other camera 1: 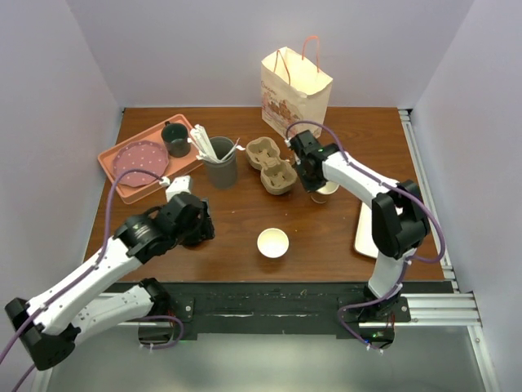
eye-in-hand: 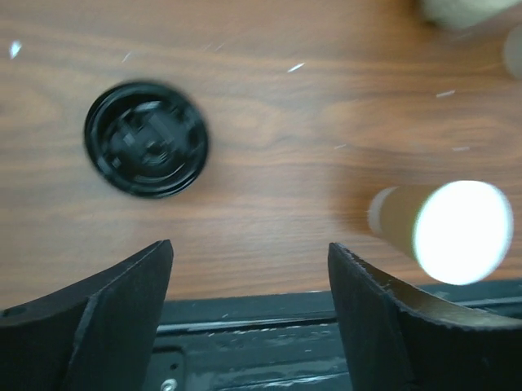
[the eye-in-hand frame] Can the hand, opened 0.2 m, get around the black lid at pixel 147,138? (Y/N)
Y
